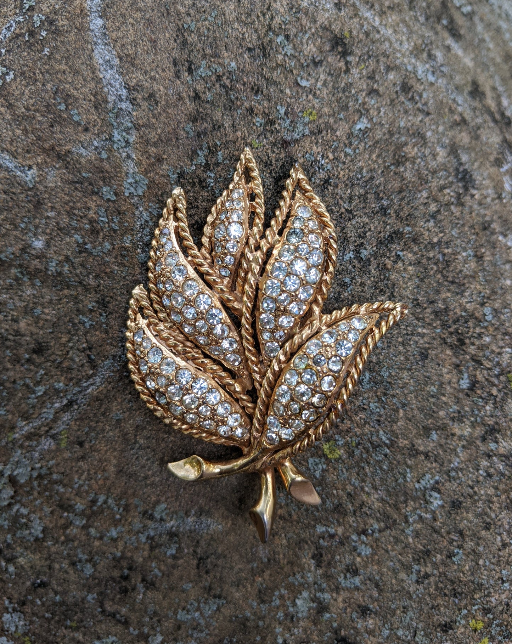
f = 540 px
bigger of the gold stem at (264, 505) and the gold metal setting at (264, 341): gold metal setting
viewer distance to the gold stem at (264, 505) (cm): 9
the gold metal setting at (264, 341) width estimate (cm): 4
